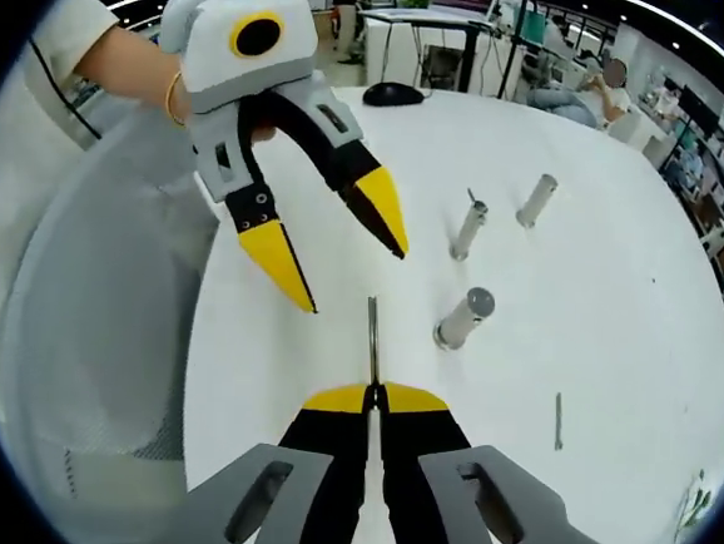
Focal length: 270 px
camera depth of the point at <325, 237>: 9.7 inches
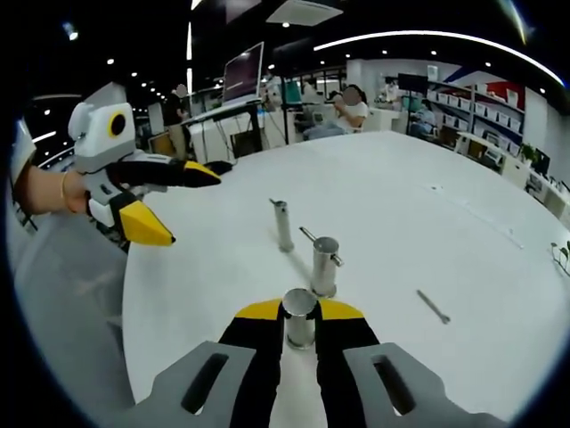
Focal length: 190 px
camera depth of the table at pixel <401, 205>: 11.3 inches
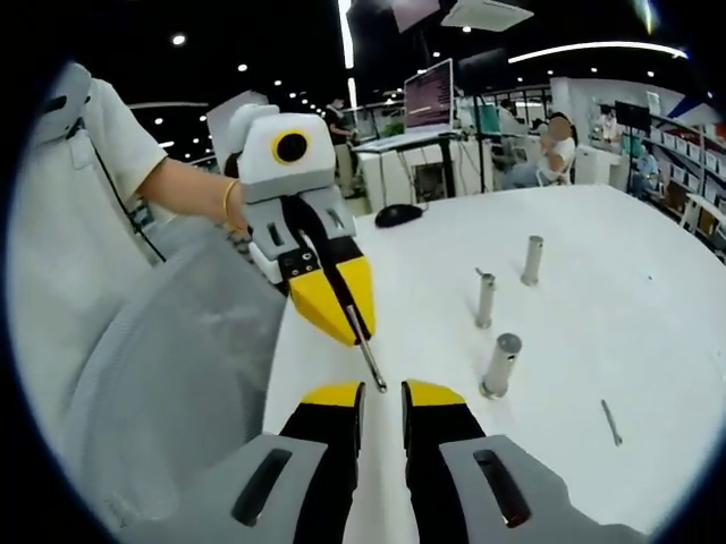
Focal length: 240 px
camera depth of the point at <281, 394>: 8.3 inches
